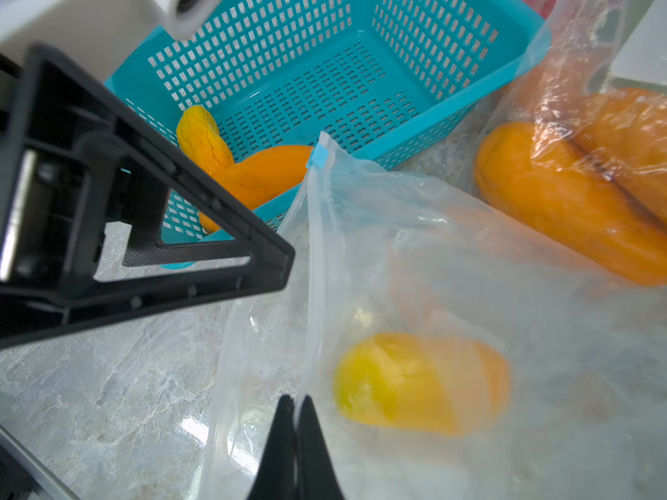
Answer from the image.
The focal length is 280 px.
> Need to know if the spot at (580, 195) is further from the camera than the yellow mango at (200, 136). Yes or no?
no
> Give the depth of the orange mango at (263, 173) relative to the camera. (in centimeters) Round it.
Estimated at 27 centimeters.
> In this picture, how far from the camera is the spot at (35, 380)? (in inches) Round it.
Somewhere near 11 inches.
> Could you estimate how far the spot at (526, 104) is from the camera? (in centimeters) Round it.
Close to 25 centimeters.
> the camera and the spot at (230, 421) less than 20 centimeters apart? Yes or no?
no
